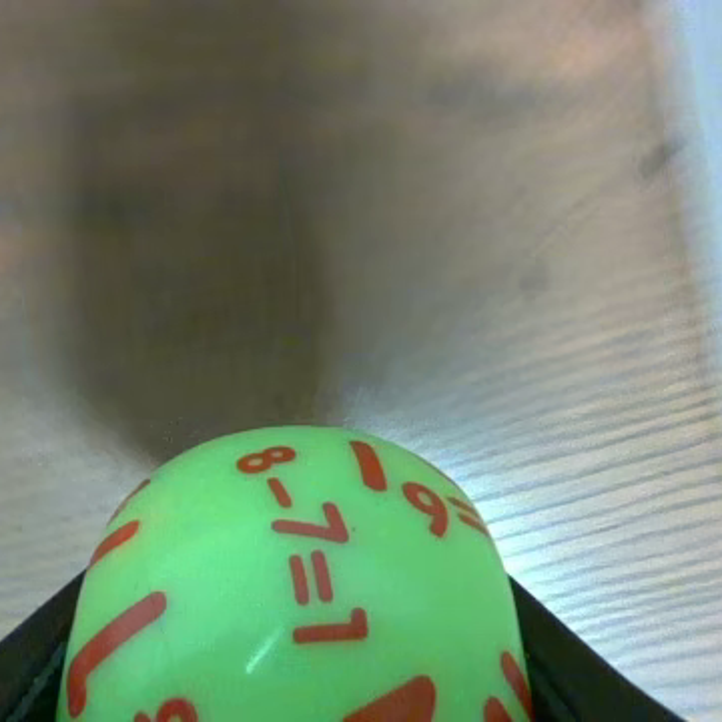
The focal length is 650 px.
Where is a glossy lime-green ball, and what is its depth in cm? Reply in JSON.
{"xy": [293, 600], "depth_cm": 6.0}
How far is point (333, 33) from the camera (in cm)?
14.1
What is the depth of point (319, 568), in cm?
6.2
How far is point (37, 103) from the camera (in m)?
0.141
